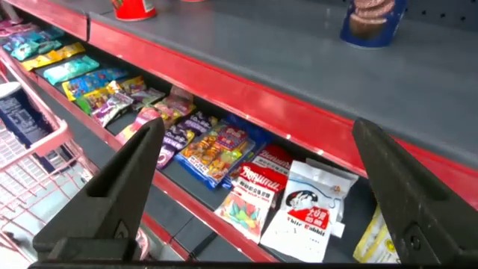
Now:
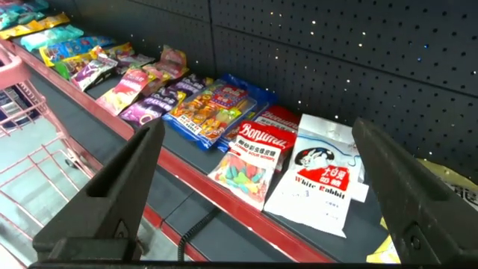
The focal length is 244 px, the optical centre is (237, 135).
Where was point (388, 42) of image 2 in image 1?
hidden
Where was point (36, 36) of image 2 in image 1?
[58, 70]
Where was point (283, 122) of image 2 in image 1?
[277, 162]
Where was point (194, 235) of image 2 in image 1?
[199, 253]
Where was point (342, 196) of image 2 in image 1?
[322, 234]
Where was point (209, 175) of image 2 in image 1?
[215, 212]
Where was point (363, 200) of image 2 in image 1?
[340, 236]
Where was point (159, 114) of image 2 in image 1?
[172, 153]
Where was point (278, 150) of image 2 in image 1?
[272, 193]
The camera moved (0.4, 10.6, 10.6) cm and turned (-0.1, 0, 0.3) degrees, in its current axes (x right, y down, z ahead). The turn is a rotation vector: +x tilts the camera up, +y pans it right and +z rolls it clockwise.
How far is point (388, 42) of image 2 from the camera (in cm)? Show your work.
Same point in image 1: hidden, so can't triangulate
Depth ≈ 43.0 cm
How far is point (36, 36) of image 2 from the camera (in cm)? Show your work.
Same point in image 1: (58, 70)
Lens distortion: small
Corrected for the turn = (58, 70) rotated by (0.1, 0, -0.3) degrees = (58, 70)
Shift in y = 70 - 36 = 34 px
Pixels from centre = 70 - 135 = -65 px
Depth = (focal length * move down - pixels from centre * move ahead) / shift = (244 * 10.6 - (-65) * 10.6) / 34 = (2586.4 - (-689)) / 34 = 3275.4 / 34 = 96.3 cm
